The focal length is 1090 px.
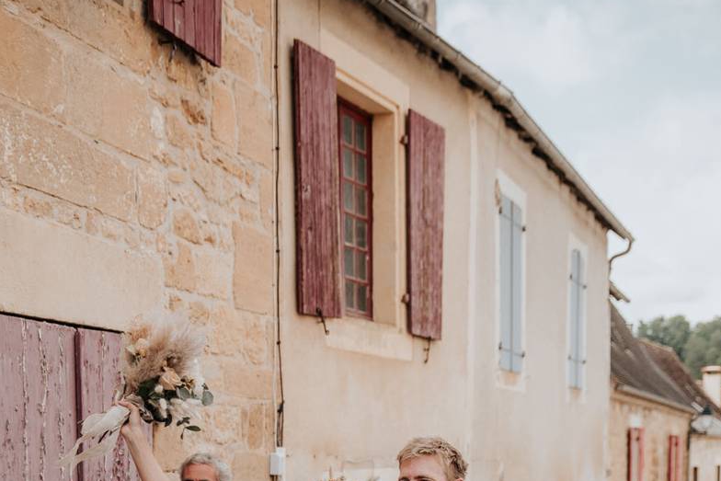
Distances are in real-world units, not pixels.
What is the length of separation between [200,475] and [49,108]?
1.54 metres

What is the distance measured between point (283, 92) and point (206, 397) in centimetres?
313

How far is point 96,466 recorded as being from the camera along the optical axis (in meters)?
3.97

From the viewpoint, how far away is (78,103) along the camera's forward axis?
4022 mm

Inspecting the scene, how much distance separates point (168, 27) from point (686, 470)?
19.3m

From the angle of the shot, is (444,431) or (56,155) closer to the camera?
(56,155)

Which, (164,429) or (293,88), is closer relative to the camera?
(164,429)

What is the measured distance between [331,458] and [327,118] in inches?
82.4

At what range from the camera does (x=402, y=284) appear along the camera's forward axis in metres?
7.62

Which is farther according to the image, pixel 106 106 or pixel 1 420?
pixel 106 106

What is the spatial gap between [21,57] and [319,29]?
324 centimetres

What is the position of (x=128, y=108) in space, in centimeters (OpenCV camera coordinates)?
(-92, -52, 435)

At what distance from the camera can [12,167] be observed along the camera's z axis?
364 centimetres

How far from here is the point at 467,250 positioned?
29.9 ft

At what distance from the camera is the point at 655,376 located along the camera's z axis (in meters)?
21.0

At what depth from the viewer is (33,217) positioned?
12.2 feet

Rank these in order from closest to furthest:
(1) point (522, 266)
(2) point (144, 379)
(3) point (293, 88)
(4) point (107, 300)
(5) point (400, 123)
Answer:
(2) point (144, 379) → (4) point (107, 300) → (3) point (293, 88) → (5) point (400, 123) → (1) point (522, 266)

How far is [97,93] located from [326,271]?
2.63 meters

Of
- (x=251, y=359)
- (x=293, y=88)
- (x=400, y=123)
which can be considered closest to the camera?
(x=251, y=359)

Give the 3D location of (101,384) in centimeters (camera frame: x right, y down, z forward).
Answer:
(-95, 53, 401)

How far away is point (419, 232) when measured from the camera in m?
7.83

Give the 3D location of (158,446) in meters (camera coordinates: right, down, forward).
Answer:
(-0.82, 0.84, 4.46)

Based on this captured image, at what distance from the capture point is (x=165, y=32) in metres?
4.60
